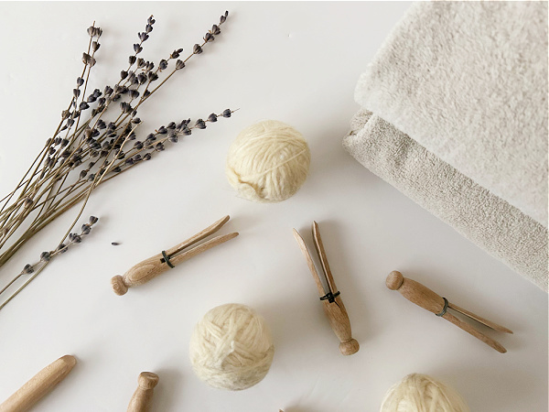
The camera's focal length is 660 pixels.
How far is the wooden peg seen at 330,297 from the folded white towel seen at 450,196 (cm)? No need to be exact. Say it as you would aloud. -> twelve centimetres
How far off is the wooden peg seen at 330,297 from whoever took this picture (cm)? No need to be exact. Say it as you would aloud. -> fifty-three centimetres
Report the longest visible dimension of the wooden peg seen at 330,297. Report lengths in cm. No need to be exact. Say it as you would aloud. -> eleven centimetres
